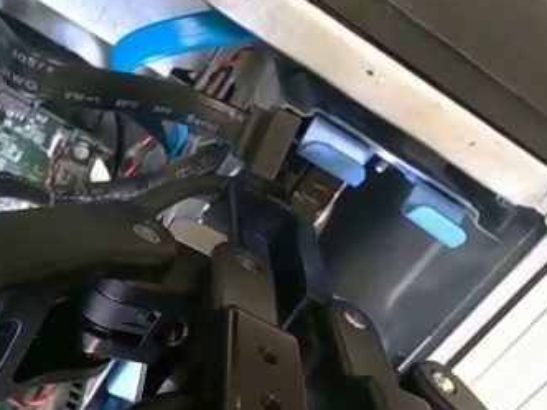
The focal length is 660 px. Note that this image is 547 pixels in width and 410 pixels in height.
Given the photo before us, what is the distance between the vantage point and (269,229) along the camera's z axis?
154mm

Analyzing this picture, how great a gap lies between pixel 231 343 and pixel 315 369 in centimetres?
3.2

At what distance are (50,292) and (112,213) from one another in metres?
0.024

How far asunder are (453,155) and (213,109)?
53 mm

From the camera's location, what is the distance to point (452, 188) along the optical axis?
0.531ft

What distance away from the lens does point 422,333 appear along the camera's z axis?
181 mm

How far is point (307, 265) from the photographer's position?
0.141 metres

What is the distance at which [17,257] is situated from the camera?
0.293 ft

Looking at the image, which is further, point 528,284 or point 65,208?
point 528,284

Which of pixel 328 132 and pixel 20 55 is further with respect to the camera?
pixel 328 132

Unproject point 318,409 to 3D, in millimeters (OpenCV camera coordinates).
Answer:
(8, 36, 112)

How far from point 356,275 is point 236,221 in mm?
100

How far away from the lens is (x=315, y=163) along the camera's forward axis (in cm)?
15.4

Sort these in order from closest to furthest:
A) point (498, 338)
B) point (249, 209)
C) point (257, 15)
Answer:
point (257, 15), point (249, 209), point (498, 338)

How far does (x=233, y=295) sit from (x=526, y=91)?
2.98 inches

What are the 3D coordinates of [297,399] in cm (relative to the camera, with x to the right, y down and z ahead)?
(0.3, 2.7, 8.8)

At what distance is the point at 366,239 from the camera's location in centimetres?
23.6

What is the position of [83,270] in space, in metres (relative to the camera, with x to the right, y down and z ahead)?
(-0.029, 0.010, 0.097)

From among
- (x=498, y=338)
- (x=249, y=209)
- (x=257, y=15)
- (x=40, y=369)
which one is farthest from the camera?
(x=498, y=338)

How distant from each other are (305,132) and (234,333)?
0.067m

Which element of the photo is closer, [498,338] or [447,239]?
[447,239]

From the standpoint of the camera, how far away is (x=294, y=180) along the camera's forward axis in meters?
0.162

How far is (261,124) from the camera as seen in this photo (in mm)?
128
